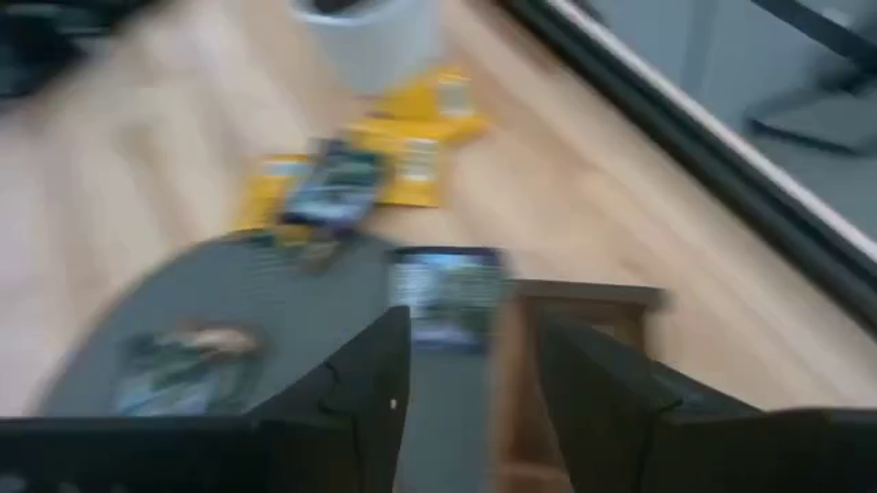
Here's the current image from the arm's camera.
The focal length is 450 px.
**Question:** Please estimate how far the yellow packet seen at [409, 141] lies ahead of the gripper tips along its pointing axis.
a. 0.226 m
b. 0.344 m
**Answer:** a.

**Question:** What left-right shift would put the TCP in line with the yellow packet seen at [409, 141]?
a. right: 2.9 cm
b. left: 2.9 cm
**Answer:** b.

